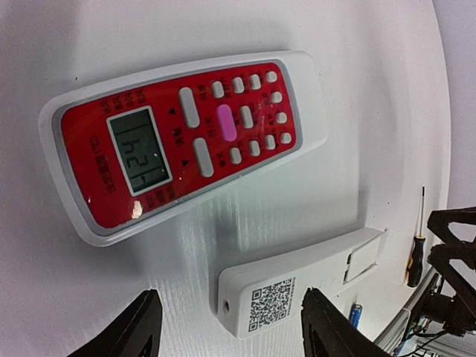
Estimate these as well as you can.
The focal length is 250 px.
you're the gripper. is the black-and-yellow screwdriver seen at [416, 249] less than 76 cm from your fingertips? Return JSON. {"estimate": true}
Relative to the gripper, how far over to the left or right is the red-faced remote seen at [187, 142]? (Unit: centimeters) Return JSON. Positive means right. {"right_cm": -1.5}
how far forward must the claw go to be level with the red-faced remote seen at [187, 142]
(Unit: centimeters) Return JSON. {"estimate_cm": 2.4}
